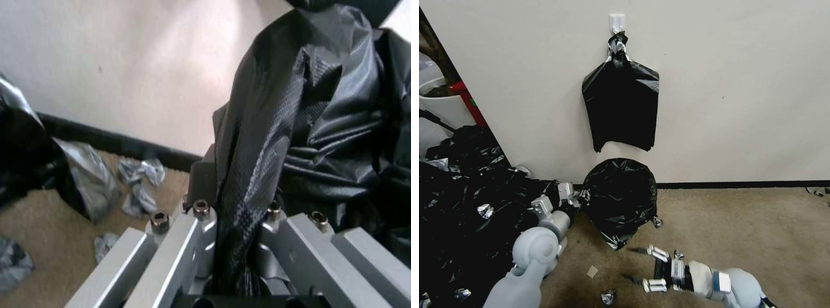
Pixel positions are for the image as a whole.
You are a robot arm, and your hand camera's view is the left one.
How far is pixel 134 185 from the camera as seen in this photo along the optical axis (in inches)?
18.87

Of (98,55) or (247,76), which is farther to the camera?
(98,55)

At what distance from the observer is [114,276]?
0.226ft

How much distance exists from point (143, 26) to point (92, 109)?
6.96 inches

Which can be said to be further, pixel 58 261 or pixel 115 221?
pixel 115 221

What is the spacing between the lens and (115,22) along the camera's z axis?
327mm

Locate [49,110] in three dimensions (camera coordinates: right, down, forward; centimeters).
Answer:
(-30.8, -6.4, 41.0)

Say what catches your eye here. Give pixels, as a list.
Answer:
- black film (252, 162)

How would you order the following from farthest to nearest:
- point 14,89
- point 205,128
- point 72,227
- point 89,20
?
1. point 205,128
2. point 72,227
3. point 89,20
4. point 14,89

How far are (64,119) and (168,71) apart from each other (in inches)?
9.11

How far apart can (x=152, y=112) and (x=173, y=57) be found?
4.30 inches

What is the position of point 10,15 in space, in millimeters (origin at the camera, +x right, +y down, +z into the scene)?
(-288, -153, 307)

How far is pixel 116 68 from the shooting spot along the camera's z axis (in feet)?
1.235

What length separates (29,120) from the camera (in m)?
0.270

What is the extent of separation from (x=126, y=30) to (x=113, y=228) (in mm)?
283

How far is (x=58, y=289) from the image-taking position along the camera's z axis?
33.9cm

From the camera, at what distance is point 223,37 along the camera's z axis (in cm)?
36.1

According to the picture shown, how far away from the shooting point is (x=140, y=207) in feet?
1.530
